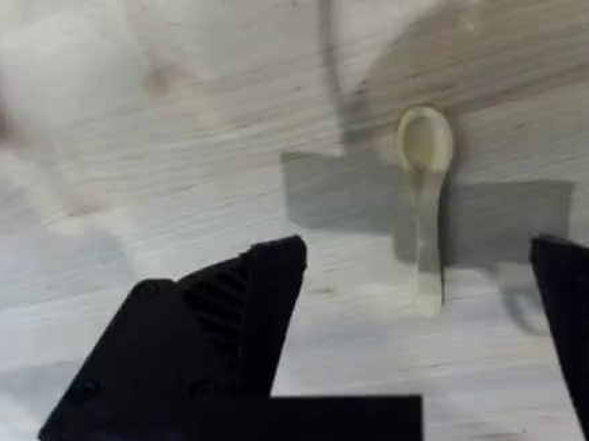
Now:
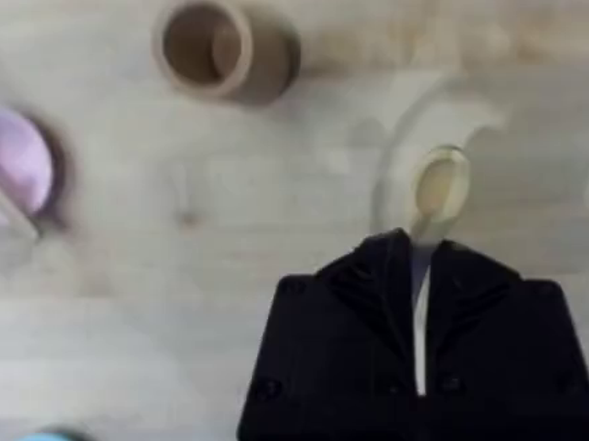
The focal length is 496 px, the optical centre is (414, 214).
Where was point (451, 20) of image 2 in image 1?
out of view
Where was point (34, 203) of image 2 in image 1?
out of view
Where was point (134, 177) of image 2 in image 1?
[59, 38]
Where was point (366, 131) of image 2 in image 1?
out of view
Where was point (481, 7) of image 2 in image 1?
out of view
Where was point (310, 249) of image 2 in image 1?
[345, 84]
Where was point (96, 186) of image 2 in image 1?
[17, 65]
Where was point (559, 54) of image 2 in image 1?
out of view
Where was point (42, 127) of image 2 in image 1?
out of view
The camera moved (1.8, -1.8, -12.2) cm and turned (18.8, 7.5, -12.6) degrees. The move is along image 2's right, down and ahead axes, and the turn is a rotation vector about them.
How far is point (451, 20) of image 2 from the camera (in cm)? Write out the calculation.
In image 1: out of view, so can't triangulate
Estimated depth ≈ 30.9 cm
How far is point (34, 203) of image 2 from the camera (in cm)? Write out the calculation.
In image 1: out of view, so can't triangulate
Estimated depth ≈ 34.0 cm
